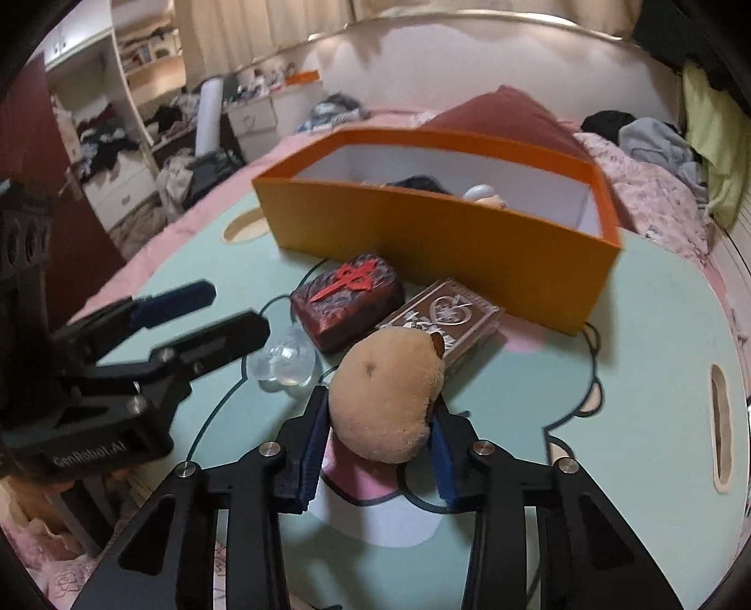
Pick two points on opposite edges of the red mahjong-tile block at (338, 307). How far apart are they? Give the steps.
True span ≈ 5.8 cm
Edges: (304, 329), (395, 271)
Apparent span = sqrt((395 - 304)^2 + (329 - 271)^2) = 108 px
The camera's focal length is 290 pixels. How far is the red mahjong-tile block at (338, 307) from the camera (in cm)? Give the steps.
Distance = focal length * true span / apparent span = 290 * 5.8 / 108 = 15.6 cm
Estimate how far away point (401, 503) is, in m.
0.105
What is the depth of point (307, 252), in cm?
22.1
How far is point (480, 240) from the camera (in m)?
0.132
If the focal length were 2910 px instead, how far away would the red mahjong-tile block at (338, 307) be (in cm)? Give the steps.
Distance = focal length * true span / apparent span = 2910 * 5.8 / 108 = 156.3 cm
